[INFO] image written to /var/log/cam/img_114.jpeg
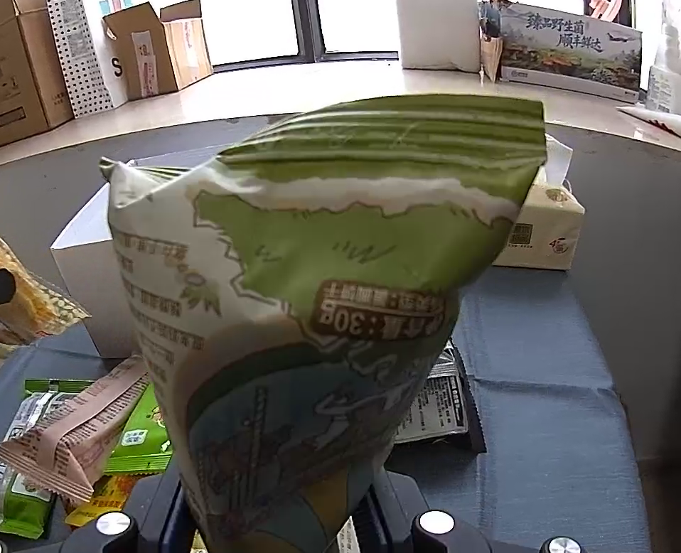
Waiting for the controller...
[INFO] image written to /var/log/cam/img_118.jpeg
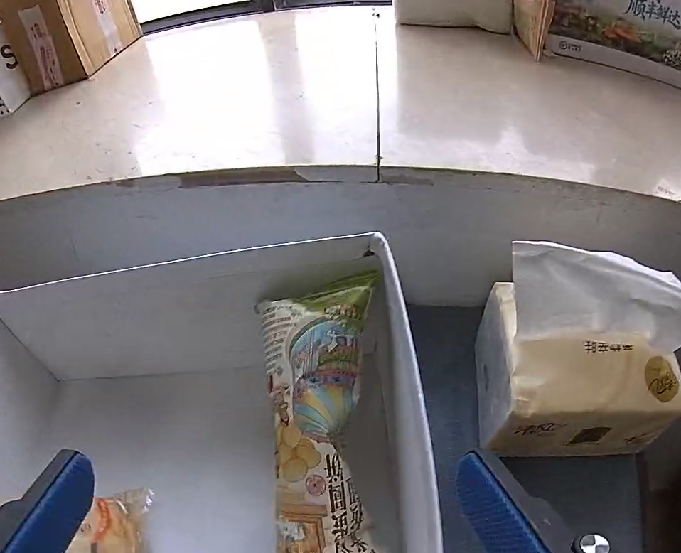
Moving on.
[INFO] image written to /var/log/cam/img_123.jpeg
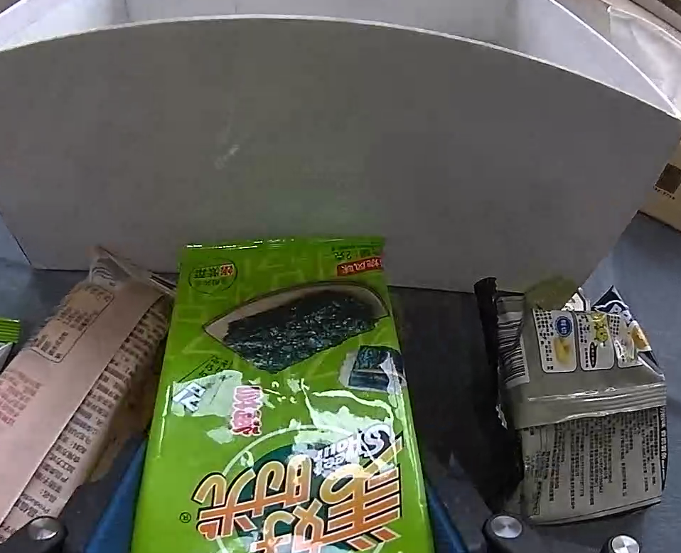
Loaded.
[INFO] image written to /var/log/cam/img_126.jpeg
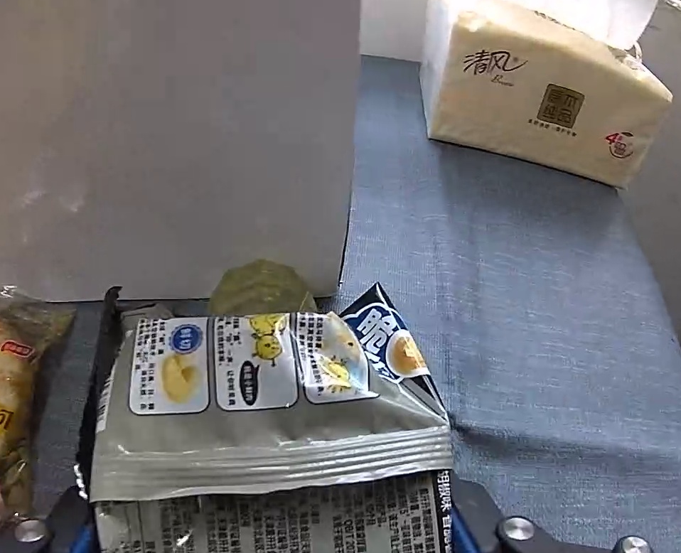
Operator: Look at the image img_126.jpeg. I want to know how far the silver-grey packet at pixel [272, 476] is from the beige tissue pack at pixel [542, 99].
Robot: Measured point to point, the silver-grey packet at pixel [272, 476] and the beige tissue pack at pixel [542, 99] are 0.216m apart.
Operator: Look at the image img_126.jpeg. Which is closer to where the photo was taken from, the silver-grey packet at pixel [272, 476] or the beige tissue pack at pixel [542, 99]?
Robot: Looking at the silver-grey packet at pixel [272, 476] and the beige tissue pack at pixel [542, 99], the camera sits closer to the silver-grey packet.
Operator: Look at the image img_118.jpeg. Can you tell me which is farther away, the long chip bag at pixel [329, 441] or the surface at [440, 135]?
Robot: Between the long chip bag at pixel [329, 441] and the surface at [440, 135], the more distant from the lens is the surface at [440, 135].
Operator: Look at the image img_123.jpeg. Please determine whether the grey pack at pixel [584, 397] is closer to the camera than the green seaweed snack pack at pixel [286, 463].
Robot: no
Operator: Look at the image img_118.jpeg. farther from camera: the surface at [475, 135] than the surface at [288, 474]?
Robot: yes
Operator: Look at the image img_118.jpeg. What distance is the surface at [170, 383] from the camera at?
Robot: Along the camera's viewing axis, the surface at [170, 383] is 0.312m out.
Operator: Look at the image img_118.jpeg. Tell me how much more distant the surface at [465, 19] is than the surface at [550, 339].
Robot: Behind the surface at [550, 339], at a greater camera distance, sits the surface at [465, 19], by 0.271m.
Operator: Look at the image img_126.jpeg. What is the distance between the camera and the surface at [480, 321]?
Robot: The depth of the surface at [480, 321] is 0.157m.
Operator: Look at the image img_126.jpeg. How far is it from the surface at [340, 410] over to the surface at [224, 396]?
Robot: The direct distance between the surface at [340, 410] and the surface at [224, 396] works out to 0.024m.
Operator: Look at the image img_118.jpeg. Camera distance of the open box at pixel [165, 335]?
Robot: The open box at pixel [165, 335] sits 0.282m from the camera.
